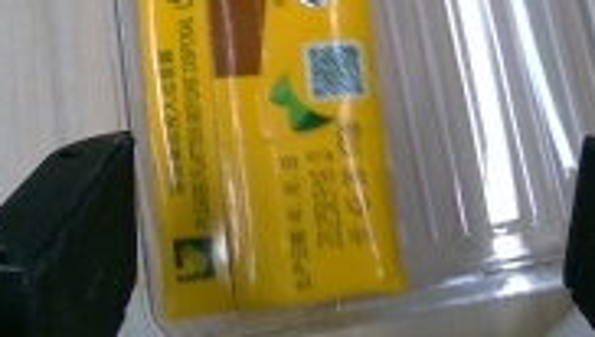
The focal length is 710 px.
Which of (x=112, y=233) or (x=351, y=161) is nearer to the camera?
(x=112, y=233)

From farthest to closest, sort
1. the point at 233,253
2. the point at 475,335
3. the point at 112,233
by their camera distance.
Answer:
the point at 475,335, the point at 233,253, the point at 112,233

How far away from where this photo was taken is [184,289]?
11.4cm

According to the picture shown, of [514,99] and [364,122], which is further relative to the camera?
[514,99]

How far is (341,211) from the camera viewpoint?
0.115 meters

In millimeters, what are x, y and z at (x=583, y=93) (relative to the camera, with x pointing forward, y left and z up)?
(238, -96, 25)

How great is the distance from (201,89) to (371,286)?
0.042 metres

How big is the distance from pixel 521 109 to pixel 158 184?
15.6cm

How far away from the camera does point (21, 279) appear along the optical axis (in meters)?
0.066

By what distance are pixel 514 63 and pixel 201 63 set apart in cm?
15.0

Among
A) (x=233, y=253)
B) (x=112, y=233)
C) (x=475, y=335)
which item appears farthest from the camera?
(x=475, y=335)

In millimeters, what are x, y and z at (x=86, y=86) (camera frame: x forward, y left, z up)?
(229, 69, 27)

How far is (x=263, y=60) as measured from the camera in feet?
0.388

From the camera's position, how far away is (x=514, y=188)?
0.232 metres

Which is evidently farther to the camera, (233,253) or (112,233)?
(233,253)

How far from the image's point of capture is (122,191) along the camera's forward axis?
0.314 ft

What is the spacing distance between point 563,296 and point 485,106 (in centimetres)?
6.5

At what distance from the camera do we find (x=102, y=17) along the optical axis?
0.232 m

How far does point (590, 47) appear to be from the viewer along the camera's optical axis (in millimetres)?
240

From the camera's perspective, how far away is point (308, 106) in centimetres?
11.7

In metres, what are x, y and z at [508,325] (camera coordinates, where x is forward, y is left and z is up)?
(0.225, -0.066, -0.049)

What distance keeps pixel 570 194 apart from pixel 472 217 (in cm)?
3.4

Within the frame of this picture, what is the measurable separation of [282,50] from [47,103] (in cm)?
13.4
